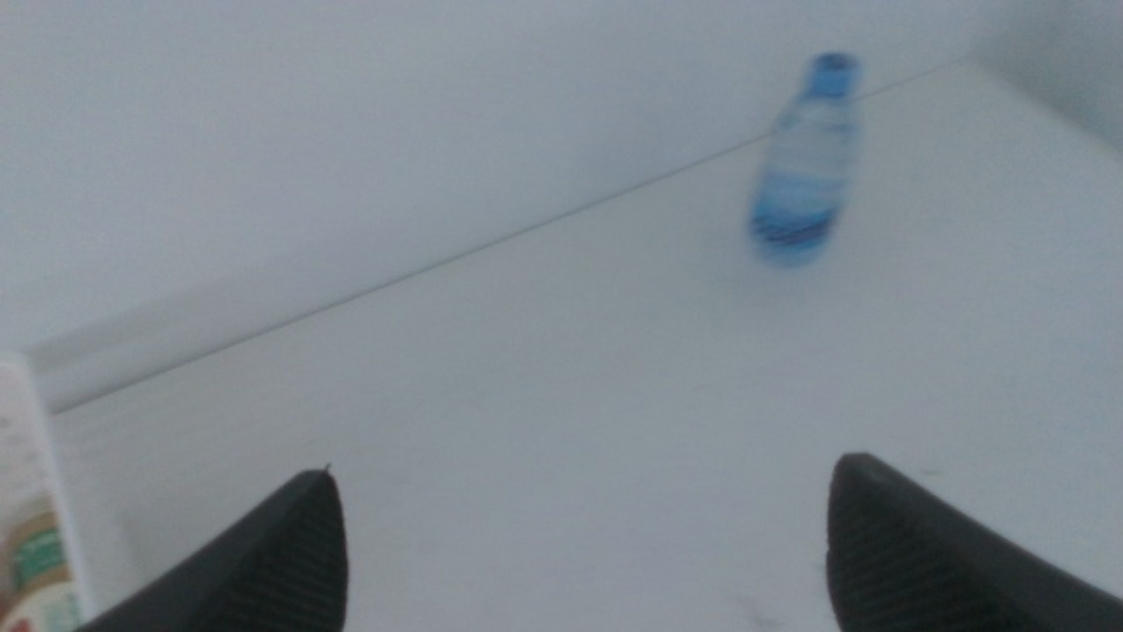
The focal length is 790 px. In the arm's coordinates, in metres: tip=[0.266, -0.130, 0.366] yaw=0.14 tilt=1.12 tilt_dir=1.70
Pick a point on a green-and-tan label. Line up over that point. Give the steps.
Green-and-tan label: pixel (32, 562)
Where the gripper would land: below the image
Gap right in the image ~ -0.301 m
Gap up in the image ~ 0.147 m
Image right, in the arm's axes = (cos(yaw), sin(yaw)) = (cos(0.14), sin(0.14)) = (0.990, 0.140)
Image up, in the arm's axes = (-sin(yaw), cos(yaw)) = (-0.140, 0.990)
Move = gap right * image right + gap up * image up = -0.301 * (0.990, 0.140) + 0.147 * (-0.140, 0.990) = (-0.319, 0.103) m
New position = tip + move = (0.266, -0.130) + (-0.319, 0.103) = (-0.053, -0.027) m
Distance to move = sqrt((-0.319)**2 + 0.103**2) = 0.335 m
Already lined up (within 0.02 m)? 0.335 >= 0.02, so no
